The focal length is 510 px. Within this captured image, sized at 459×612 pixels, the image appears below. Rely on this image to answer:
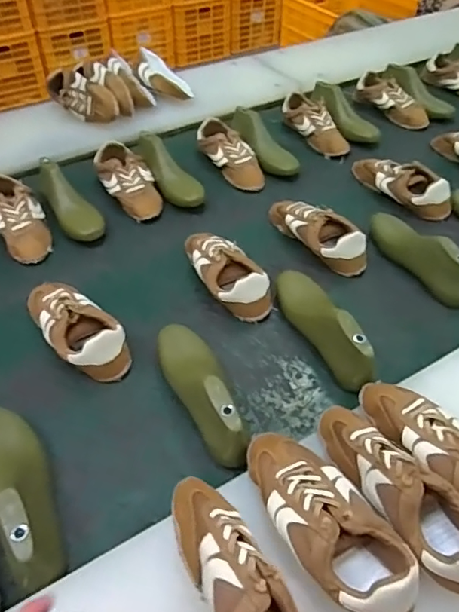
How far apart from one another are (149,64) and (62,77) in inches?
9.24

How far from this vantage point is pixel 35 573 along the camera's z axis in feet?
1.77

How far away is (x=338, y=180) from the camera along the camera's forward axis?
1137 mm

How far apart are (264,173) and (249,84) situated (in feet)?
1.25

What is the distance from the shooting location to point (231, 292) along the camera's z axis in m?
0.81

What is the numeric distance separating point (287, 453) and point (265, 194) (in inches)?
25.84

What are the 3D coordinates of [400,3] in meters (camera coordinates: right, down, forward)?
(0.782, -1.383, 2.344)

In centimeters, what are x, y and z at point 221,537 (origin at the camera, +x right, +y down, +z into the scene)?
(-0.7, 20.8, 46.1)

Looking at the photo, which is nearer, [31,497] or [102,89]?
[31,497]

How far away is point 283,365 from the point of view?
78.0cm

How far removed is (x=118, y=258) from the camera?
97.1cm

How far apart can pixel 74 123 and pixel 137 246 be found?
0.43 meters

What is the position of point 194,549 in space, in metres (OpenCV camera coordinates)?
(-0.032, 0.224, 0.470)

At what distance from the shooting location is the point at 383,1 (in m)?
2.36

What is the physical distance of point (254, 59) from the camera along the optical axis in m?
1.52

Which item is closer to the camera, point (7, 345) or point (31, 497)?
point (31, 497)

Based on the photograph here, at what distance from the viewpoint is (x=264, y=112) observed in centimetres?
132.7

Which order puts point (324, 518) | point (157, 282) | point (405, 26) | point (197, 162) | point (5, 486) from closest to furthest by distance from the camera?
point (324, 518) → point (5, 486) → point (157, 282) → point (197, 162) → point (405, 26)

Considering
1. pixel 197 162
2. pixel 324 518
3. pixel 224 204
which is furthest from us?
pixel 197 162

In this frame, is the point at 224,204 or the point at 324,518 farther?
the point at 224,204

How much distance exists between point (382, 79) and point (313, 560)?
4.070 ft

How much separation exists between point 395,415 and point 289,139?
2.803 feet

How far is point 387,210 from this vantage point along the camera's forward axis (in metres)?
1.07
